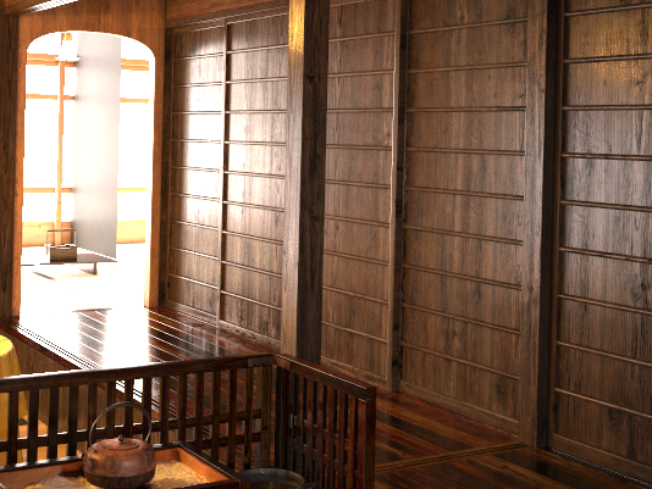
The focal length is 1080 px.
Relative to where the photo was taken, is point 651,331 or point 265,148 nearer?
point 651,331

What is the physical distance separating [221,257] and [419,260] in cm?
202

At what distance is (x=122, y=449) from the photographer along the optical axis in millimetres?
3034

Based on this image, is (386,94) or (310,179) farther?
(386,94)

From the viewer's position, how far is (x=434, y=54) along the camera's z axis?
513 centimetres

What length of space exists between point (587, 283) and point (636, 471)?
73 centimetres

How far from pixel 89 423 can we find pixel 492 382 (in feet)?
6.69

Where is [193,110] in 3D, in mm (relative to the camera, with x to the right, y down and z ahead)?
(-915, -926, 7414)

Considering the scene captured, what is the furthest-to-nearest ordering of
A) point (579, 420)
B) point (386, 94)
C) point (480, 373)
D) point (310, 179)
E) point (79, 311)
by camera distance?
point (79, 311) → point (386, 94) → point (480, 373) → point (579, 420) → point (310, 179)

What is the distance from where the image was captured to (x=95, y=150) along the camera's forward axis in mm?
11106

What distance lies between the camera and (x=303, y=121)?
12.5 ft

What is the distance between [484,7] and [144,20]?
3.42 meters

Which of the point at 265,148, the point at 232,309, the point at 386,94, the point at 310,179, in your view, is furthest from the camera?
the point at 232,309

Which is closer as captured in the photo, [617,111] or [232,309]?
[617,111]

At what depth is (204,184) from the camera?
729 centimetres

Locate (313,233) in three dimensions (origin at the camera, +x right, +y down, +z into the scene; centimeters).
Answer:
(-5, -4, 387)

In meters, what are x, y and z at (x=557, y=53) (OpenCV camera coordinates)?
(0.95, -0.79, 4.40)

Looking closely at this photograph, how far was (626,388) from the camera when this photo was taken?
4211 mm

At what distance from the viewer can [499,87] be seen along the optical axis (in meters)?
4.74

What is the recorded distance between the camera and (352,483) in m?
3.42

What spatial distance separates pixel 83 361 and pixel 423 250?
202 centimetres

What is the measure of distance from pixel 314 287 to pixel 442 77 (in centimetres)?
162

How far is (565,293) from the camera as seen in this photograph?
4460mm
